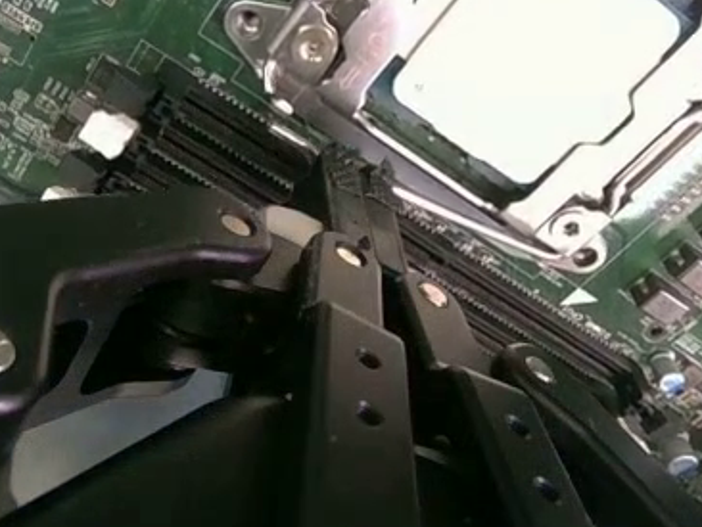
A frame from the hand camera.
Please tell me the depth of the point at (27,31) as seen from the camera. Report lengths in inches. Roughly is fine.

6 inches.

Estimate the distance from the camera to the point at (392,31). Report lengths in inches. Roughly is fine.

6 inches.

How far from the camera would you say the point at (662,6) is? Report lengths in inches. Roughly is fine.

6 inches.

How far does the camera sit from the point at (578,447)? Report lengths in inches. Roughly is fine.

4 inches.

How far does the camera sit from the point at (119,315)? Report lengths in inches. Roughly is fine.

4 inches.

